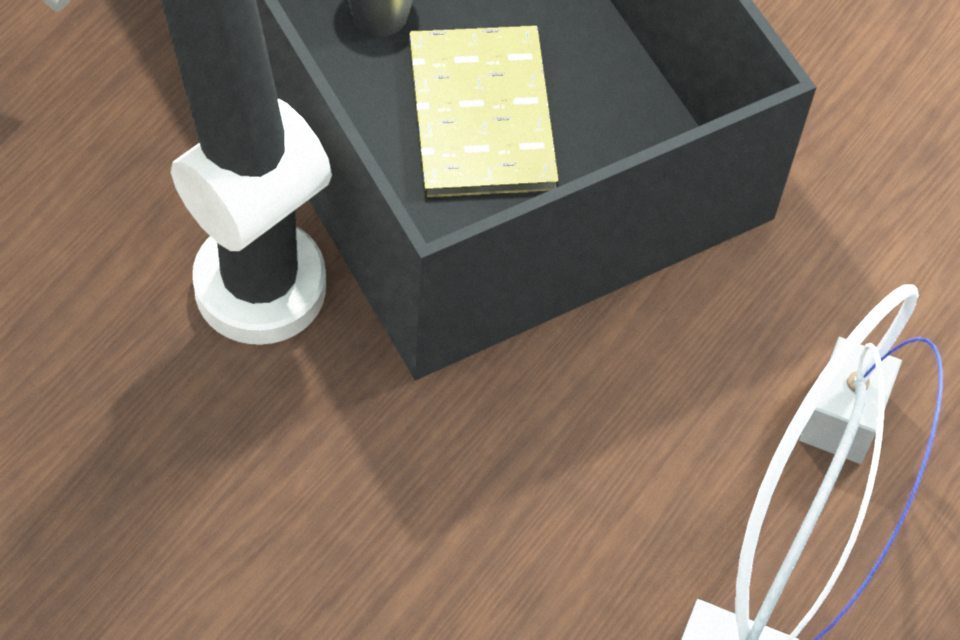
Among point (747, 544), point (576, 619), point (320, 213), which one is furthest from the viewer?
point (320, 213)

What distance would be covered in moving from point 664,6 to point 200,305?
54.6 cm

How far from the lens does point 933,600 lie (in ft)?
6.151

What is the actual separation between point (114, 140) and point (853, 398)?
764 mm

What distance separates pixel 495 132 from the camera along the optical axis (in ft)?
6.820

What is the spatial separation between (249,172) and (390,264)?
0.549 feet

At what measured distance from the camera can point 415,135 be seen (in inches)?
82.39

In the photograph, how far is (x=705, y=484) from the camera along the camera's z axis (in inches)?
75.61

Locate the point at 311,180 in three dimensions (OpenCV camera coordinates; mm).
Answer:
(-146, -121, 1814)

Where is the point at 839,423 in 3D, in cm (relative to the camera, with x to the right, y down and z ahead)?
(32.5, 9.3, 189.2)

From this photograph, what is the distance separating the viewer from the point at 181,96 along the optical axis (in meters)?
2.105

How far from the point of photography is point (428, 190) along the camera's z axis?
6.724 feet

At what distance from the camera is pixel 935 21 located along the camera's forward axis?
2.202 meters

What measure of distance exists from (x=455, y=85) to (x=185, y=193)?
1.255 feet

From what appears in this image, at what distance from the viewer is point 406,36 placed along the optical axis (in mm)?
2153

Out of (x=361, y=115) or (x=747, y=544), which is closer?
(x=747, y=544)

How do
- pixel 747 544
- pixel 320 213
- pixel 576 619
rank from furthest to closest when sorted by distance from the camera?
pixel 320 213 > pixel 576 619 > pixel 747 544

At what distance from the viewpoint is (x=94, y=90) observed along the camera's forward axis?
2104 millimetres

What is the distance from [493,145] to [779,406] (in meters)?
0.383

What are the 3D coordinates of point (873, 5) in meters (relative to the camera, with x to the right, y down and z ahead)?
(0.415, -0.331, 2.208)

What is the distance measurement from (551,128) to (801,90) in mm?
316

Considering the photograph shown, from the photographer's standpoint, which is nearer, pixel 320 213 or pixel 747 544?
pixel 747 544
